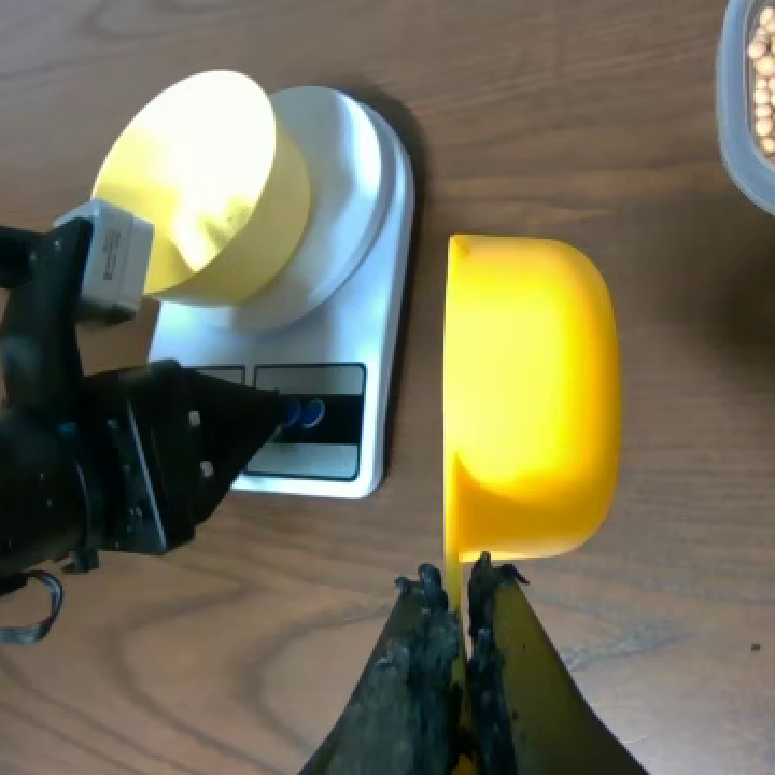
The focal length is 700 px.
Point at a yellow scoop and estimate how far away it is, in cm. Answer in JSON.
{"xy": [534, 369], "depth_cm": 9.8}
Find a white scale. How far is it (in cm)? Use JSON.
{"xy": [304, 343], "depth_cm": 34.7}
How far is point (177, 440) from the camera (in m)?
0.253
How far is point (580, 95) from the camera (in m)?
0.348
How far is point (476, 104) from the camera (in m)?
0.374
